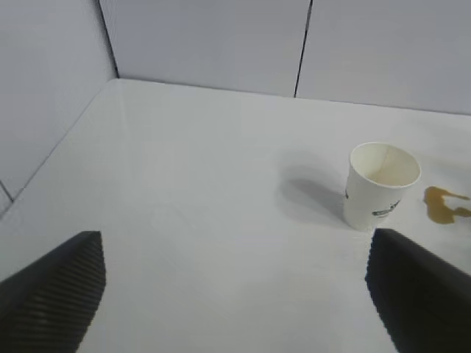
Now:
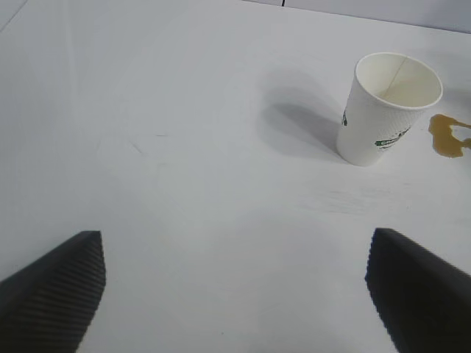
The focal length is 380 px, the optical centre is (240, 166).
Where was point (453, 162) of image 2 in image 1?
[445, 229]
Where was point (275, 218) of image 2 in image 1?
[291, 277]
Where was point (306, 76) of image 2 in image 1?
[316, 156]
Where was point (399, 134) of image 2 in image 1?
[391, 206]
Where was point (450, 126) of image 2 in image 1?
[443, 197]
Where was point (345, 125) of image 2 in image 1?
[347, 198]
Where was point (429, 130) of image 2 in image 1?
[424, 200]
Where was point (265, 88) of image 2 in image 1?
[282, 167]
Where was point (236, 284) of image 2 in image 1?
[259, 332]
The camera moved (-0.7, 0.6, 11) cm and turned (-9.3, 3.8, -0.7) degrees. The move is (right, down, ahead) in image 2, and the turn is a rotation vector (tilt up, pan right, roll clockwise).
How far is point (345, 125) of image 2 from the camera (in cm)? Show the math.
Same point in image 1: (347, 198)
Lens distortion: small
Without the rotation = (347, 198) rotated by (9.3, -3.8, 0.7) degrees = (320, 137)
Disparity in x = 320 − 345 = -25 px
Pixels from centre = 320 − 240 = 80 px
Depth = (focal length × move right − pixels from centre × move ahead) / disparity = (380 × (-0.7) − 80 × 11) / (-25) = (-266 − 880) / (-25) = -1146 / (-25) = 45.8 cm
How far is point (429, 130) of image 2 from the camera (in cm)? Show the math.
Same point in image 1: (424, 200)
Lens distortion: small
Without the rotation = (424, 200) rotated by (9.3, -3.8, 0.7) degrees = (393, 140)
Disparity in x = 393 − 429 = -36 px
Pixels from centre = 393 − 240 = 153 px
Depth = (focal length × move right − pixels from centre × move ahead) / disparity = (380 × (-0.7) − 153 × 11) / (-36) = (-266 − 1683) / (-36) = -1949 / (-36) = 54.1 cm
